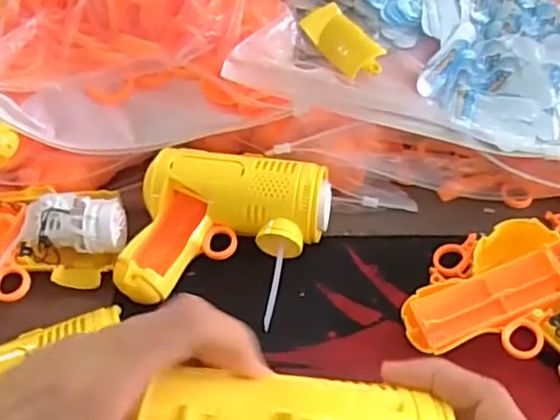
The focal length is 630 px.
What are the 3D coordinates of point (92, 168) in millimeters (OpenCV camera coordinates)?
(-140, -31, 479)

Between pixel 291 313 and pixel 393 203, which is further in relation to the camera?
pixel 393 203

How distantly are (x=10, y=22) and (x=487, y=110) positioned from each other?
360mm

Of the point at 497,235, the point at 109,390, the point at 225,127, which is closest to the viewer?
the point at 109,390

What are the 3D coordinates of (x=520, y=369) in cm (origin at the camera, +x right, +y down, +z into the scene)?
(14.7, 9.8, 38.1)

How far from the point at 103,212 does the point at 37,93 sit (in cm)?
11.3

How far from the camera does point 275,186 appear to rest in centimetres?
43.8

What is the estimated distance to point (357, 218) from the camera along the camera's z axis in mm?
480

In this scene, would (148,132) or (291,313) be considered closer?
(291,313)

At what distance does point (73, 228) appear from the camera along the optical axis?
17.36 inches

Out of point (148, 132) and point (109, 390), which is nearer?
point (109, 390)

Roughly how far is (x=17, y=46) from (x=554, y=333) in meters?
0.422

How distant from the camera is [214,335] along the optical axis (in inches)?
9.42

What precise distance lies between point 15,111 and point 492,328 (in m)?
0.364

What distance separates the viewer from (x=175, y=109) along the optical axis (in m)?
0.487

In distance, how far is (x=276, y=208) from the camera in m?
0.437

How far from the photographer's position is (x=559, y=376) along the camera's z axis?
0.373m

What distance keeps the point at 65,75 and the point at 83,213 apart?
0.108 meters

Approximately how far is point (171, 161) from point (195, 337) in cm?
23.6

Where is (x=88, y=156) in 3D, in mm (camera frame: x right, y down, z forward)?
(-143, -40, 481)

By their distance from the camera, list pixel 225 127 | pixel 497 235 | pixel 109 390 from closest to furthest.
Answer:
pixel 109 390, pixel 497 235, pixel 225 127

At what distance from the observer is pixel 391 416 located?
242 mm

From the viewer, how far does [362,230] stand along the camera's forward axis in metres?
0.474
